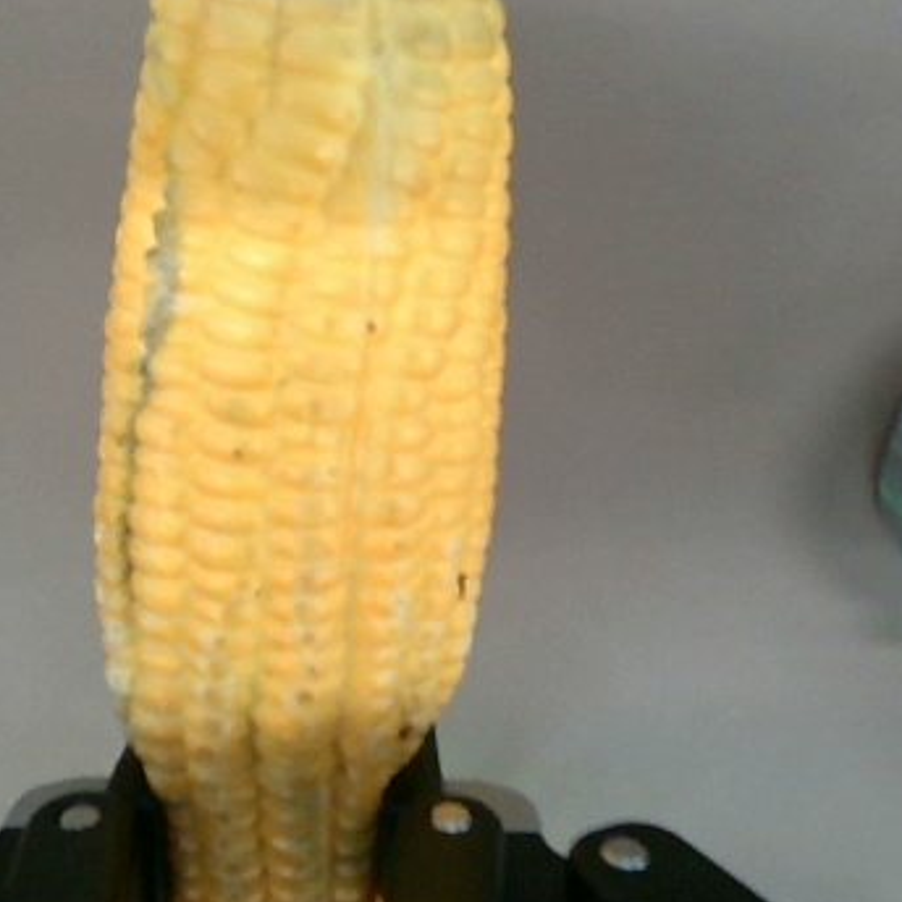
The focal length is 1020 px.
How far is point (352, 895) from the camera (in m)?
0.128
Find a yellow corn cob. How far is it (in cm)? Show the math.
Pixel: (308, 318)
Opposite edges: (99, 457), (495, 478)
Apparent size = sqrt((495 - 99)**2 + (478 - 457)**2) = 397 px
Physical size ~ 4.4 cm
Distance = focal length * physical size / apparent size = 1020 * 4.4 / 397 = 11.3 cm
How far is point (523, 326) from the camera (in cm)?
52.9
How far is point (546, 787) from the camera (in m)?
0.725
